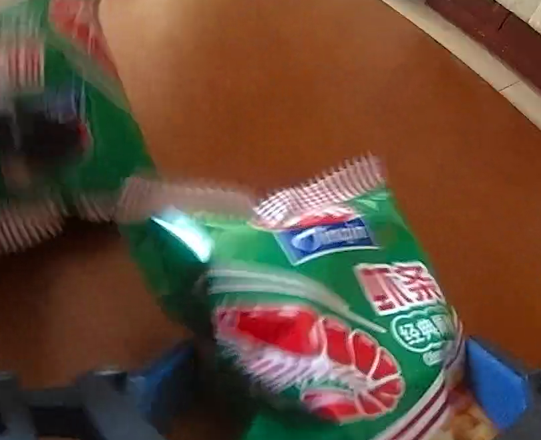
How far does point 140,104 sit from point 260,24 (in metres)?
0.135

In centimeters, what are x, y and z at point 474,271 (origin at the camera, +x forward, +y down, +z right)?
(24.4, 2.7, 10.7)

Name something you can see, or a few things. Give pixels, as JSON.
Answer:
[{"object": "green shrimp-chip bag", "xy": [336, 336]}]

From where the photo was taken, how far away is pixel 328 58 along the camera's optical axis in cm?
33.9

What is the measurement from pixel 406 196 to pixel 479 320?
0.081 metres

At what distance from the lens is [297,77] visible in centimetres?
31.2

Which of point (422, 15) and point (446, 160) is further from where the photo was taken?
point (422, 15)

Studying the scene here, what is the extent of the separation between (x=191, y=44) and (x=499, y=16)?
1.640 metres

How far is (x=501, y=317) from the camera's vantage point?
0.750 ft

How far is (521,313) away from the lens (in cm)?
23.4

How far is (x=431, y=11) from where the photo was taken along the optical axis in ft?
5.643

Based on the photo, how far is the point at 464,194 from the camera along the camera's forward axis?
0.929 feet

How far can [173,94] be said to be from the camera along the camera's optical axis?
0.880 ft

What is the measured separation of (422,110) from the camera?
331 mm

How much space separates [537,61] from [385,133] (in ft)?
5.158

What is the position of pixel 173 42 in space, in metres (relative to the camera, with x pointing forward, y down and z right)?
(0.301, -0.113, -0.064)

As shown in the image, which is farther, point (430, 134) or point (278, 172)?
point (430, 134)

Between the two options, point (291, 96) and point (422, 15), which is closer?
point (291, 96)
